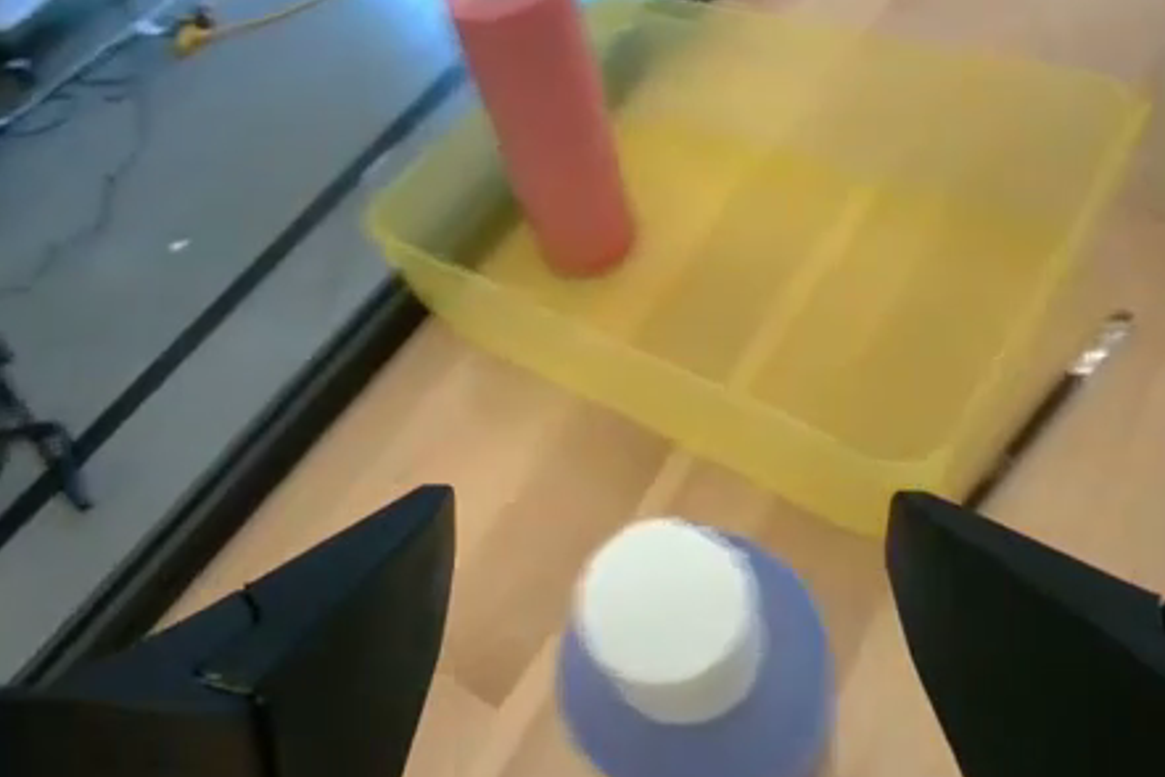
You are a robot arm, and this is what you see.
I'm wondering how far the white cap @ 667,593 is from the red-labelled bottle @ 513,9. 23.8 cm.
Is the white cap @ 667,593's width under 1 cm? No.
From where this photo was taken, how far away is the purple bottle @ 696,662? 12.4 cm.
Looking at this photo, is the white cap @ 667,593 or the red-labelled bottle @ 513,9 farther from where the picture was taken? The red-labelled bottle.
